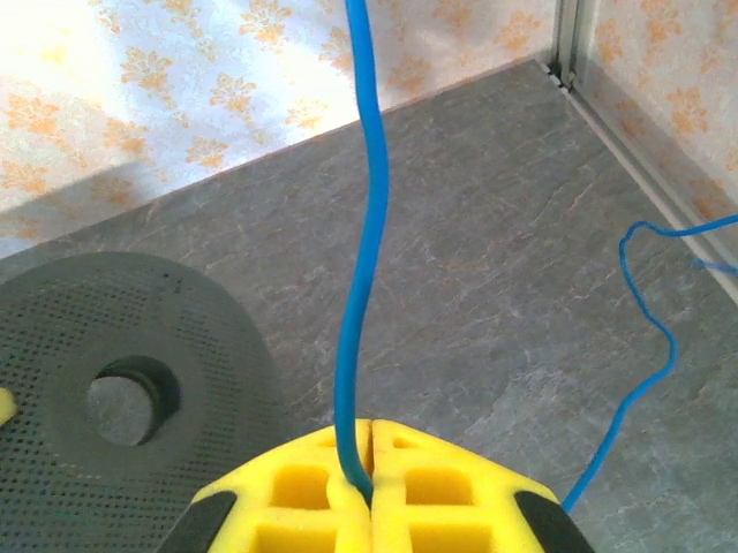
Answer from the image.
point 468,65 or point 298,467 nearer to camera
point 298,467
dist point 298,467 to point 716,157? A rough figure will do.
514 mm
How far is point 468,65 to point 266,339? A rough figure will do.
432 mm
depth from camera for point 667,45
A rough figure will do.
440 mm
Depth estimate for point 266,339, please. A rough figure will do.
466 mm
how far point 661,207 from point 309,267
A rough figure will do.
361 mm
